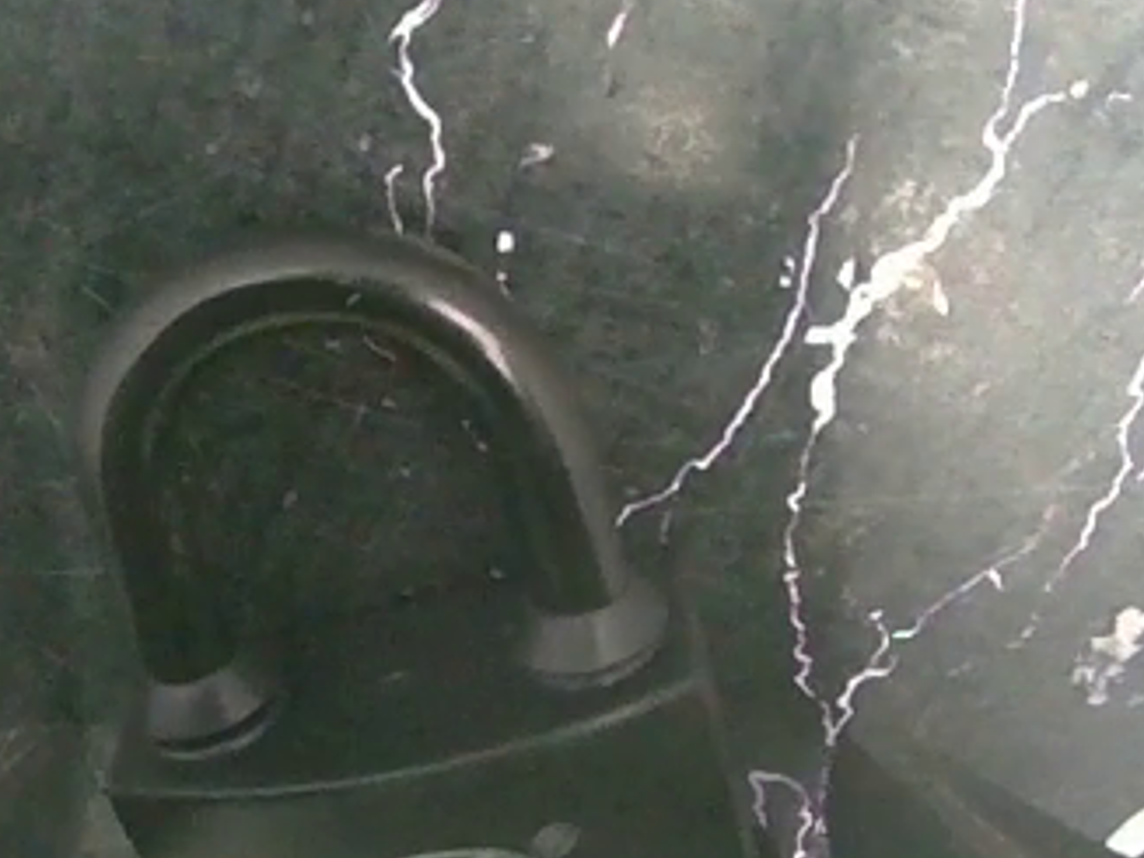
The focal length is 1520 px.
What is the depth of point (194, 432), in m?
0.13
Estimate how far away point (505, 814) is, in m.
0.12
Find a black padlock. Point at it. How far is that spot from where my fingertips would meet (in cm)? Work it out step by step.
Where the fingertips would meet: at (394, 742), depth ≈ 14.9 cm
Black padlock: at (425, 800), depth ≈ 12.2 cm
Ahead = object depth - fingertip depth = 12.2 - 14.9 = -2.7 cm
Right of the fingertips ≈ 0.4 cm
Down from the fingertips ≈ 0.1 cm
Total distance = √(ahead² + right² + down²) = √((-2.7)² + 0.4² + 0.1²) = 2.7 cm
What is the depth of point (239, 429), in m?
0.13
